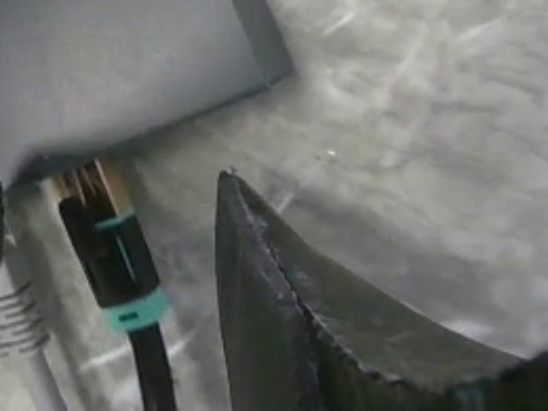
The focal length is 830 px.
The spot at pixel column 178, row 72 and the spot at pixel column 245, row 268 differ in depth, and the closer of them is the spot at pixel column 245, row 268.
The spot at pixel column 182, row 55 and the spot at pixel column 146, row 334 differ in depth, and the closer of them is the spot at pixel column 182, row 55.
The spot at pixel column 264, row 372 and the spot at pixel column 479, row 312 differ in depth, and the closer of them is the spot at pixel column 264, row 372.
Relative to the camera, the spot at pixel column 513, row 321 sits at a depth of 17 cm.
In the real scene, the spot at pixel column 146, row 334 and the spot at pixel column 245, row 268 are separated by 7 cm, point to point.
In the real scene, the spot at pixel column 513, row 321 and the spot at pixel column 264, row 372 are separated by 9 cm, point to point.
